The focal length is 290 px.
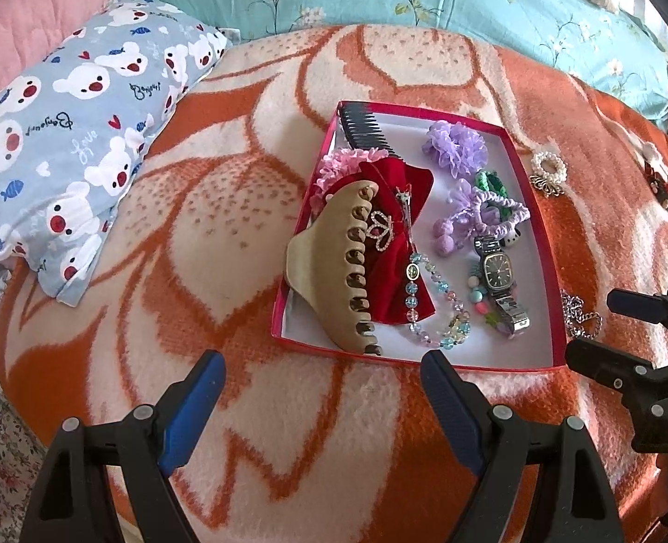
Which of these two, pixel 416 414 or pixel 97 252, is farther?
pixel 97 252

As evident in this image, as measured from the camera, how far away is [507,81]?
35.5 cm

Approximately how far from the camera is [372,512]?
0.428 feet

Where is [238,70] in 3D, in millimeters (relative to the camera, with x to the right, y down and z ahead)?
(-163, -352, 389)

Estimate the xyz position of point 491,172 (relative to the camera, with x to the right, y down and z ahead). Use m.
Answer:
(0.169, -0.105, 0.259)

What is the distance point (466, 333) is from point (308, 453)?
0.444ft

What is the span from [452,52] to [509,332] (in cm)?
46.8

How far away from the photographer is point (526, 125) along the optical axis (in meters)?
0.331

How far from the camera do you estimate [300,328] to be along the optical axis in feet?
0.620

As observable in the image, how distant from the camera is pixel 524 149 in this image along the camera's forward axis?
31.8 cm

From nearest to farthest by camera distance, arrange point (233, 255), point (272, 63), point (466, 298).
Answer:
point (466, 298) < point (233, 255) < point (272, 63)

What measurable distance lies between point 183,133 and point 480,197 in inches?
15.15

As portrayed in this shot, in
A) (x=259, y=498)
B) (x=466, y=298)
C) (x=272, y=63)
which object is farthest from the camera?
(x=272, y=63)

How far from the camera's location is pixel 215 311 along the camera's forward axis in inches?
8.07

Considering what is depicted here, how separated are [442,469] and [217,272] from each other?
22.5cm

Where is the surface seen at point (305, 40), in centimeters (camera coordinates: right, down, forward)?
(-4.5, -41.0, 38.3)

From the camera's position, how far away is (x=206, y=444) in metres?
0.155

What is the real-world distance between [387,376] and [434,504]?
9.7 cm

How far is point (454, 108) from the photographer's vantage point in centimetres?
33.5

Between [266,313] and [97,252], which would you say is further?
[97,252]

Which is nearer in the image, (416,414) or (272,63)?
(416,414)

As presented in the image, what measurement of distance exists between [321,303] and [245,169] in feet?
0.629

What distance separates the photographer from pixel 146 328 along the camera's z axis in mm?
198
